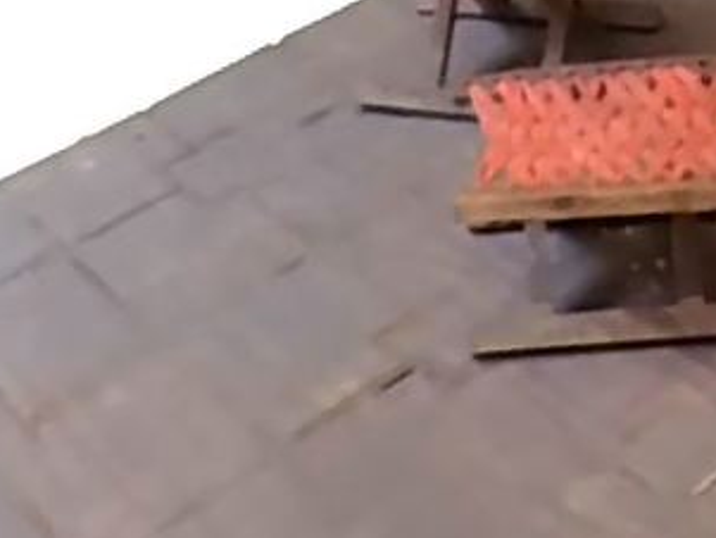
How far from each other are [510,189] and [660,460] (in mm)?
274

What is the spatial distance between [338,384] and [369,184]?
370mm

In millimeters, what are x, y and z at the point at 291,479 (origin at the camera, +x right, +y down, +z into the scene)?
(-59, 187, 1277)

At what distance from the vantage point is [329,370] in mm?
1382

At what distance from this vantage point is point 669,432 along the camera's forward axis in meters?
1.28

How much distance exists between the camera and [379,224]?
1580mm

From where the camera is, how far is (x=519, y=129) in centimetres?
134.8

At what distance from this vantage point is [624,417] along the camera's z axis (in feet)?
4.30

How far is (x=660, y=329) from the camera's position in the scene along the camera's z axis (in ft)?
4.49

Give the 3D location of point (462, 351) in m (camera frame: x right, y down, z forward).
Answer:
(0.102, 0.079, 1.382)

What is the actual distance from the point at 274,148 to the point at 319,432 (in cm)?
50.7

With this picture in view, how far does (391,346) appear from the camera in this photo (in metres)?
1.40

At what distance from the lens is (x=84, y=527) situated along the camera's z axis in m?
1.27

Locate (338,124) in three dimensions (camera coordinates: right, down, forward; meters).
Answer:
(-0.023, -0.178, 1.758)

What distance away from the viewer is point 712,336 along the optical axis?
1.37 meters
